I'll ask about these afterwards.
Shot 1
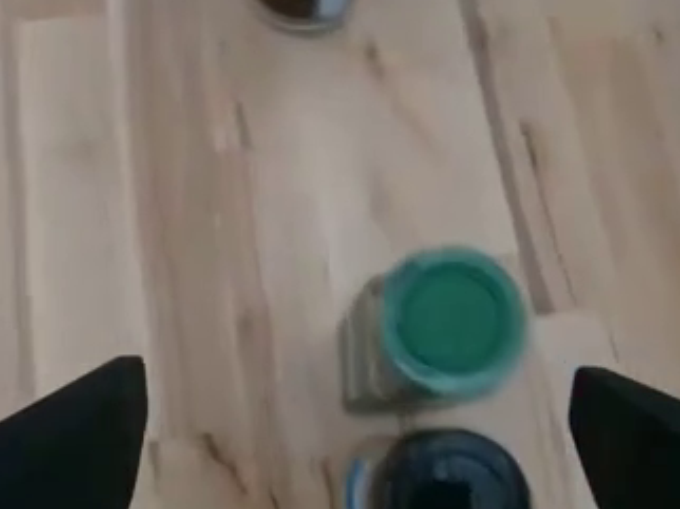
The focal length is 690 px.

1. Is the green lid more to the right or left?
right
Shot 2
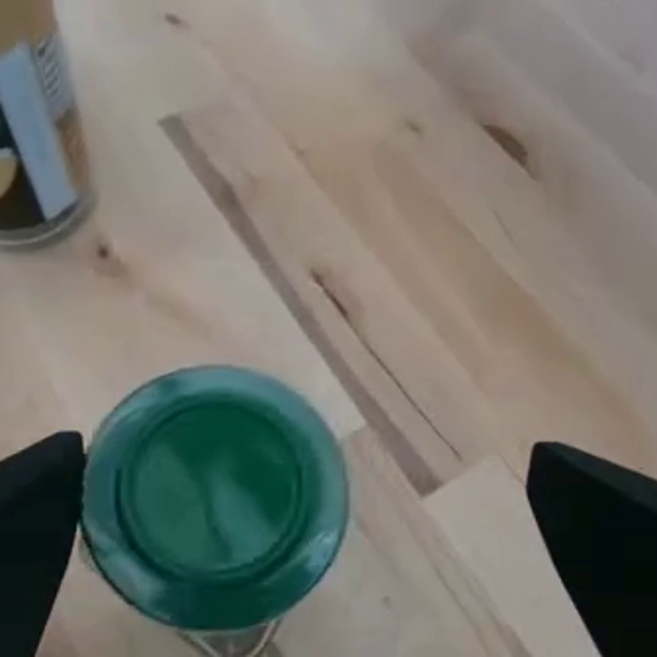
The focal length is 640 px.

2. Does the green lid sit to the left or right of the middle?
left
